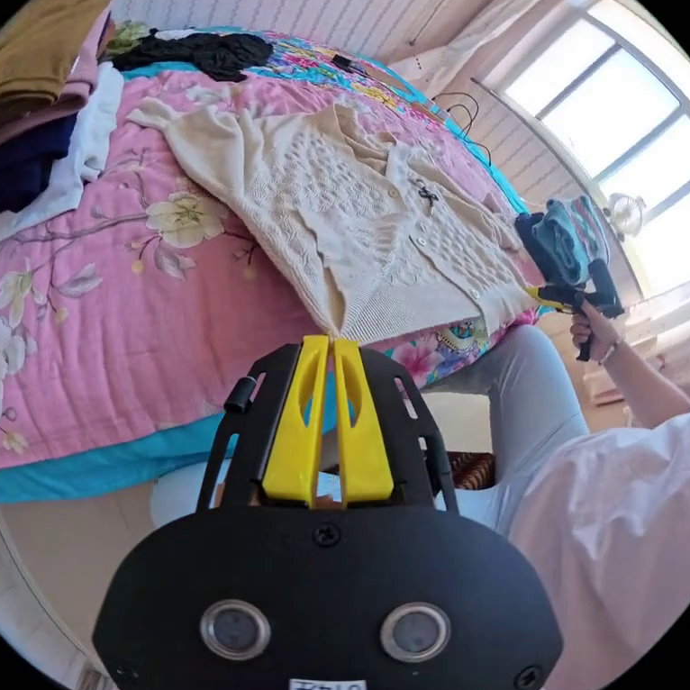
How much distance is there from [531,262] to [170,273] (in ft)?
3.171

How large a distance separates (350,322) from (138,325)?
0.246 meters

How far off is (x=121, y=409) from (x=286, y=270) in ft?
0.789

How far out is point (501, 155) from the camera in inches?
54.22

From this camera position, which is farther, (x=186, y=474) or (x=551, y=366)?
(x=551, y=366)

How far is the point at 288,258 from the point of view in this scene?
28.6 cm

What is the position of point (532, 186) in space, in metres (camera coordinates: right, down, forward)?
(1.348, -1.103, 1.295)

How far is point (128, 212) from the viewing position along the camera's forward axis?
0.742 ft

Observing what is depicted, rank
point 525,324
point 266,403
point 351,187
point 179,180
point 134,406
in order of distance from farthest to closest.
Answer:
1. point 525,324
2. point 351,187
3. point 179,180
4. point 134,406
5. point 266,403

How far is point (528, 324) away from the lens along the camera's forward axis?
62.1 centimetres

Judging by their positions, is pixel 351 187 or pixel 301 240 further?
pixel 351 187

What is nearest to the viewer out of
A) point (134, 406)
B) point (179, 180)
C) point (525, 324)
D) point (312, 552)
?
point (312, 552)

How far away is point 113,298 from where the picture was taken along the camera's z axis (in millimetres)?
206

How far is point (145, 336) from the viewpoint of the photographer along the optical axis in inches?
8.53

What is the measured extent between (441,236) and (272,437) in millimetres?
519

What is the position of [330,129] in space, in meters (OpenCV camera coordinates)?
(-0.031, -0.508, 0.468)

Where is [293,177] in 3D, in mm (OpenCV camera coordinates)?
(-86, -283, 367)

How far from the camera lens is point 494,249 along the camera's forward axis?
0.551m

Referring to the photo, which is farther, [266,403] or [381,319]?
[381,319]

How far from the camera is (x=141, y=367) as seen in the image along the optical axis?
210 millimetres

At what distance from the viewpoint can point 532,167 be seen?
48.51 inches

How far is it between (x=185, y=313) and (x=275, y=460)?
243 millimetres

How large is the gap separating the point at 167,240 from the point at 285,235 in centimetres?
15.1
